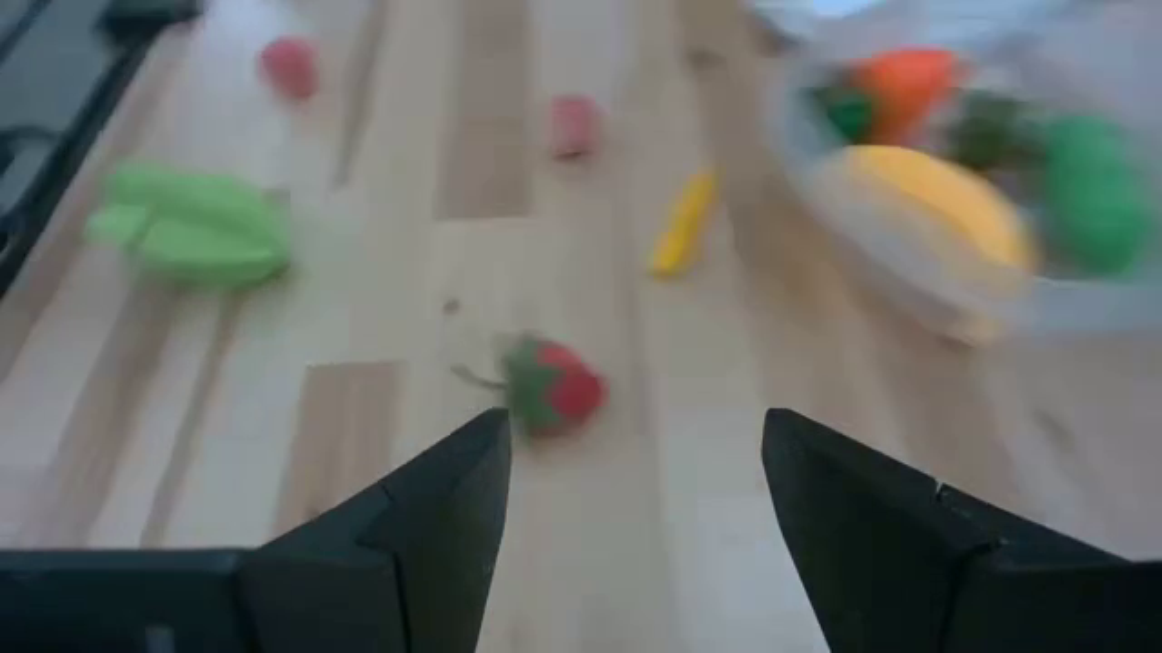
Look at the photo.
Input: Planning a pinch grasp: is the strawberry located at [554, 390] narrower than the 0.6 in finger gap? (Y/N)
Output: N.
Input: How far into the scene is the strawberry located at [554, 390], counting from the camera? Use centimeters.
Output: Roughly 19.5 cm.
